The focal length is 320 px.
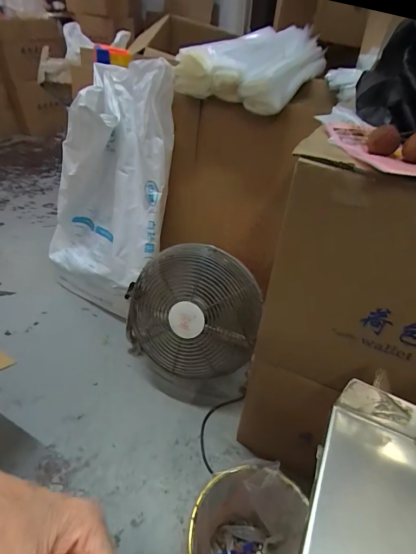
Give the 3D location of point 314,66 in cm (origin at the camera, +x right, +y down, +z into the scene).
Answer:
(28.2, -55.7, 84.7)

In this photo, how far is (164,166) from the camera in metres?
0.88

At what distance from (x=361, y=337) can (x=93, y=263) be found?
879 millimetres

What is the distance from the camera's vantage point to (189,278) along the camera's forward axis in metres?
0.85

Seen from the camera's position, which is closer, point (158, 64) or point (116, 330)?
point (158, 64)

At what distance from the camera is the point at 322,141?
15.95 inches

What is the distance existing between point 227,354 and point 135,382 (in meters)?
0.33

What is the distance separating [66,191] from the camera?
1033 mm

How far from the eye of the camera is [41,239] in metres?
1.51

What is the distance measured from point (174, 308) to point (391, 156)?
59.4cm

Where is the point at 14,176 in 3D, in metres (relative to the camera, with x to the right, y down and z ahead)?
(-1.195, -0.620, 1.977)

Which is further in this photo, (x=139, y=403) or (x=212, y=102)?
(x=139, y=403)

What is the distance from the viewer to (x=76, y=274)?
1156 mm

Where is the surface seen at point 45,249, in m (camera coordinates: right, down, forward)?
(-0.729, -0.125, 1.440)

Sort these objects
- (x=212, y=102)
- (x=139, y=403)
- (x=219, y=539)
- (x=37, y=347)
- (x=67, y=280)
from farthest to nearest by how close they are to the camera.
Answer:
(x=67, y=280) > (x=37, y=347) > (x=139, y=403) > (x=212, y=102) > (x=219, y=539)

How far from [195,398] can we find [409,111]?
873mm

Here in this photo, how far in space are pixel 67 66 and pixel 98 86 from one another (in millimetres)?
368

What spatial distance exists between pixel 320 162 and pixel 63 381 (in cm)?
95.7

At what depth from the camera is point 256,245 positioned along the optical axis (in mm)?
1137

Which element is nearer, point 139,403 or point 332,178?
point 332,178

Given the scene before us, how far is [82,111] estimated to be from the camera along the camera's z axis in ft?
2.61

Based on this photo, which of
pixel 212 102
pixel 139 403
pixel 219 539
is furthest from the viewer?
pixel 139 403

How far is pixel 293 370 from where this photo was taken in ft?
1.96
